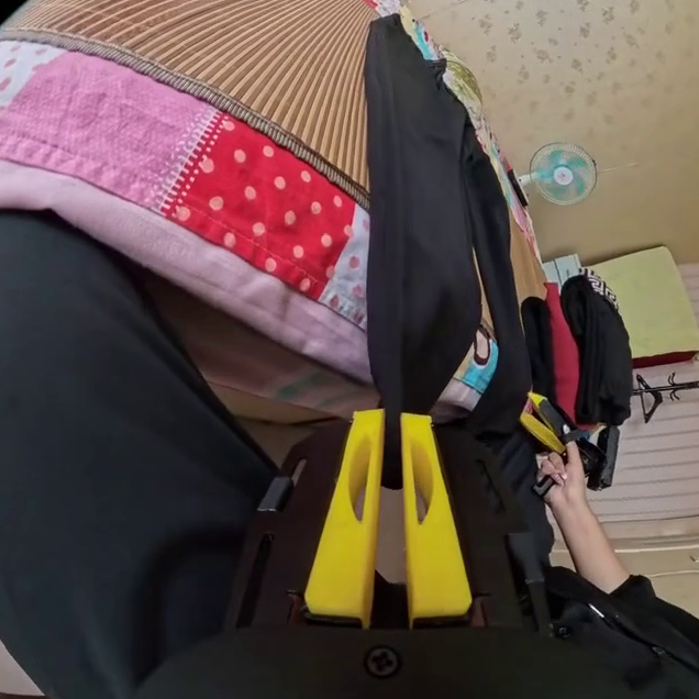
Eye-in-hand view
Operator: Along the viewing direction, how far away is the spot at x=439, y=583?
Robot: 0.054 m
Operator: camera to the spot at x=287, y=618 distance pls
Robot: 0.050 m
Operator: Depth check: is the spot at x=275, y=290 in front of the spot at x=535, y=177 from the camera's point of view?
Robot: yes
